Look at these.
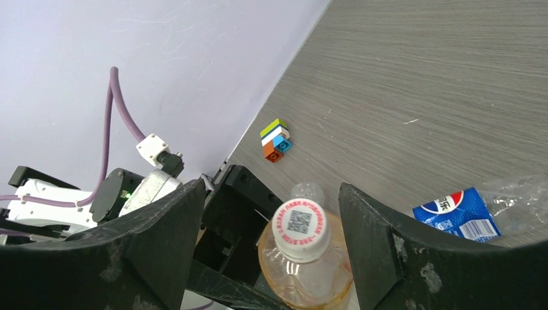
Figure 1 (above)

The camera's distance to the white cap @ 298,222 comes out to 14 centimetres.
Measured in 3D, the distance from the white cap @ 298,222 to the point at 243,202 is 13 centimetres.
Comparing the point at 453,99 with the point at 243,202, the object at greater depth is the point at 453,99.
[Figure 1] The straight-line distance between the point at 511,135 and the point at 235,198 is 38 centimetres.
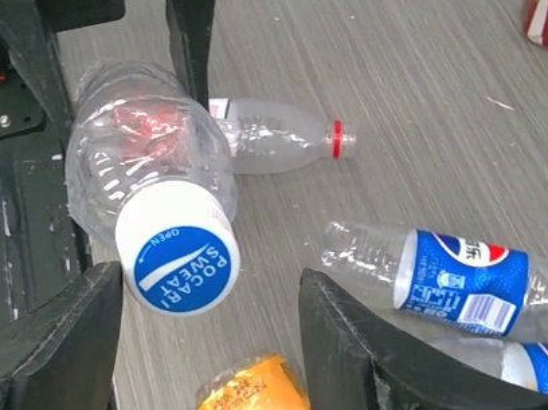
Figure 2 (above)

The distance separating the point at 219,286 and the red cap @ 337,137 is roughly 33 centimetres.
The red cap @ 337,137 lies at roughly 46 centimetres from the camera.
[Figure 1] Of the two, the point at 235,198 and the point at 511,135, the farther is the point at 511,135.
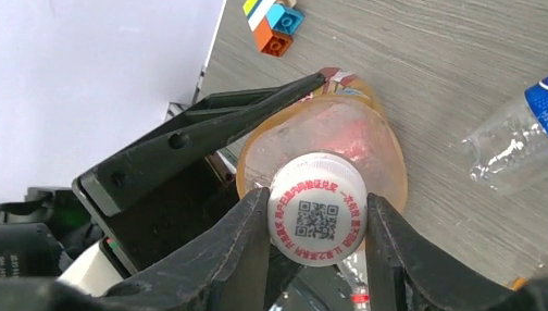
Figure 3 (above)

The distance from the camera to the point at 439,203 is 42 centimetres.
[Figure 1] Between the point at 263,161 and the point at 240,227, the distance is 45 centimetres.
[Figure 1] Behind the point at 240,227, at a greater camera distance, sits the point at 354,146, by 27 centimetres.
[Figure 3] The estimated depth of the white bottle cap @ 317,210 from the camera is 13 centimetres.
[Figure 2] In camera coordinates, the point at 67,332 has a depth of 9 centimetres.
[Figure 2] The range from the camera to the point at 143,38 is 57 centimetres.
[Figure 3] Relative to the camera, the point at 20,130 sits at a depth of 77 centimetres.
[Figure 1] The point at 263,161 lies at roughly 71 centimetres from the camera.
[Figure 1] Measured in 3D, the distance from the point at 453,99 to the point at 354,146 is 18 centimetres.
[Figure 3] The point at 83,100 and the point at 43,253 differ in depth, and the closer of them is the point at 43,253.
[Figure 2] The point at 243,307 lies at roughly 45 centimetres from the camera.
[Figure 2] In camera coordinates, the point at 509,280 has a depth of 40 centimetres.
